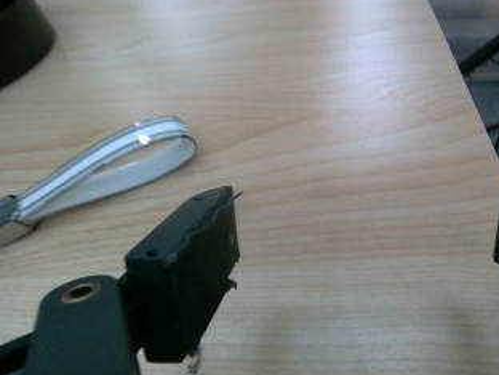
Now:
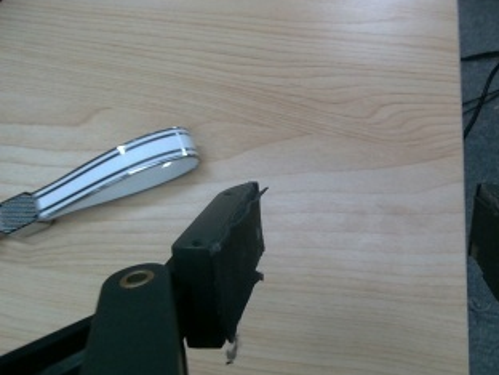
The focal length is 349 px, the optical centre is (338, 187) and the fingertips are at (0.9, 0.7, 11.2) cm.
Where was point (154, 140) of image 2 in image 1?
[143, 128]
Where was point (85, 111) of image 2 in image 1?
[85, 133]
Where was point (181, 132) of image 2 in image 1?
[172, 119]
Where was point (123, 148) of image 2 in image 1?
[109, 139]
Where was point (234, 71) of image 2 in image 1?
[231, 85]
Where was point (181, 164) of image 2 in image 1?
[175, 156]
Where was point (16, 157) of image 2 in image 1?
[12, 179]
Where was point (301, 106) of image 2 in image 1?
[298, 99]
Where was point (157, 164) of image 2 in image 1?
[146, 154]
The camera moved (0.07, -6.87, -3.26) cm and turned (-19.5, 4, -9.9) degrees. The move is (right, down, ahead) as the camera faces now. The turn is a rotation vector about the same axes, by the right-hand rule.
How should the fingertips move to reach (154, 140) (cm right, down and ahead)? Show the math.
Same point in image 1: (143, 128)
Lens distortion: small
With the camera's turn undone = (143, 128) rotated by (19.5, -4, 9.9) degrees = (104, -58)
Parallax in y = -58 - 140 = -198 px
Pixels from centre = -58 - 187 = -245 px
Depth = (focal length · move down - pixels from centre · move ahead) / parallax = (349 · (-6.87) - (-245) · (-3.26)) / (-198) = (-2397.63 - 798.7) / (-198) = -3196.33 / (-198) = 16.1 cm
Right of the camera = (x - centre x) · depth / focal length = (154 - 338) · 16.1 / 349 = -8.5 cm
Down from the camera = (y - centre y) · depth / focal length = (140 - 187) · 16.1 / 349 = -2.2 cm
From the fingertips = (right, down, depth) - fingertips = (-8.5, -2.2, 16.1) - (0.9, 0.7, 11.2) = (-9.4, -2.9, 4.9) cm
Between the fingers? no
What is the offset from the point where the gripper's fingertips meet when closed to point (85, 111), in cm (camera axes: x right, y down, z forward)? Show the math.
Same point in image 1: (85, 133)
Lens distortion: small
With the camera's turn undone = (85, 133) rotated by (19.5, -4, 9.9) degrees = (30, -66)
Parallax in y = -66 - 111 = -177 px
Pixels from centre = -66 - 187 = -253 px
Depth = (focal length · move down - pixels from centre · move ahead) / parallax = (349 · (-6.87) - (-253) · (-3.26)) / (-177) = (-2397.63 - 824.78) / (-177) = -3222.41 / (-177) = 18.2 cm
Right of the camera = (x - centre x) · depth / focal length = (85 - 338) · 18.2 / 349 = -13.2 cm
Down from the camera = (y - centre y) · depth / focal length = (111 - 187) · 18.2 / 349 = -4.0 cm
From the fingertips = (right, down, depth) - fingertips = (-13.2, -4.0, 18.2) - (0.9, 0.7, 11.2) = (-14.1, -4.7, 7.0) cm
Between the fingers? no
